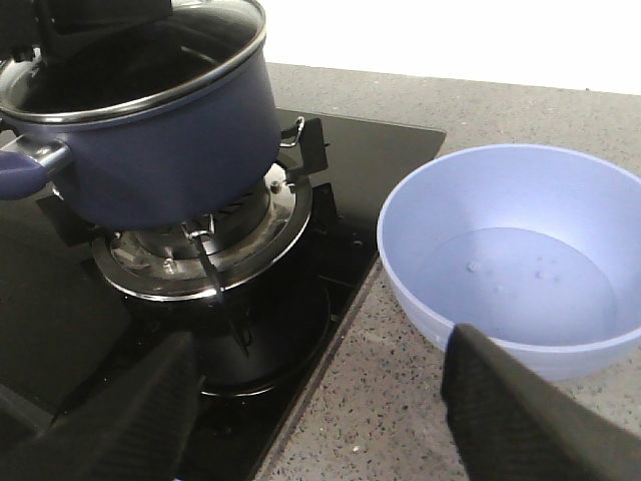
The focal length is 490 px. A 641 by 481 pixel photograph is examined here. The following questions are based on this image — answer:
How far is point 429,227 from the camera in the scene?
1.036ft

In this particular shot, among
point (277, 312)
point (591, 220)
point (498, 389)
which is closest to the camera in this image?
point (498, 389)

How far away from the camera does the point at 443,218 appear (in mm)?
320

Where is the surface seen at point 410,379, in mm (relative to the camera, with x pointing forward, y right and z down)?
(282, 49, 85)

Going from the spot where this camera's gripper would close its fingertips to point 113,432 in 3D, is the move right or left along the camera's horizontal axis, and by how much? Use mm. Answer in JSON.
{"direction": "left", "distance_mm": 32}

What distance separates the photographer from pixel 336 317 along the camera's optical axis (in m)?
0.32

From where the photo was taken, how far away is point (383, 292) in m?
0.33

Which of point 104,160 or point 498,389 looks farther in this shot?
point 104,160

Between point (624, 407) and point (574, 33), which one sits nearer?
point (624, 407)

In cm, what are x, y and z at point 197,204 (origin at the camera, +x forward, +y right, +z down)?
(30.0, -7.7, -1.5)

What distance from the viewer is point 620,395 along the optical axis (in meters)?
0.26

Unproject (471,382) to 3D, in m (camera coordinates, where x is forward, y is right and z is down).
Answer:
(0.098, 0.029, 0.030)

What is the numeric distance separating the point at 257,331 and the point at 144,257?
114 millimetres

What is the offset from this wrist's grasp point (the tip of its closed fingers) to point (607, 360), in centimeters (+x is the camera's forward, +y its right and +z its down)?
(9.5, 12.1, 2.4)

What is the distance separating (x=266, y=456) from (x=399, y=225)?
5.77 inches

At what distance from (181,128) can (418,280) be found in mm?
166

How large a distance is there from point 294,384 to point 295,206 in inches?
5.78

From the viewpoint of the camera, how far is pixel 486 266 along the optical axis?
0.31 meters

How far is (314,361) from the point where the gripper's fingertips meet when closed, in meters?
0.19

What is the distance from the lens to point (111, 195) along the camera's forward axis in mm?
286

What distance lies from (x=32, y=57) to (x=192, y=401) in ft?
0.84

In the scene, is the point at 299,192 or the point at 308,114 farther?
the point at 308,114

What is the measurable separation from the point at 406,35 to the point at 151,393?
504 mm

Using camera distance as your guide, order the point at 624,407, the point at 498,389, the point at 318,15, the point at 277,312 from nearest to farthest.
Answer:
the point at 498,389 → the point at 624,407 → the point at 277,312 → the point at 318,15

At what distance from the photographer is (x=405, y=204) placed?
295 mm

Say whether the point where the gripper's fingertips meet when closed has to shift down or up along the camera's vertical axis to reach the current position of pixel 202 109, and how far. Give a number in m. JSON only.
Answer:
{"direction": "up", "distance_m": 0.097}

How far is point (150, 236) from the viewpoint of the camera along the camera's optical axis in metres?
0.35
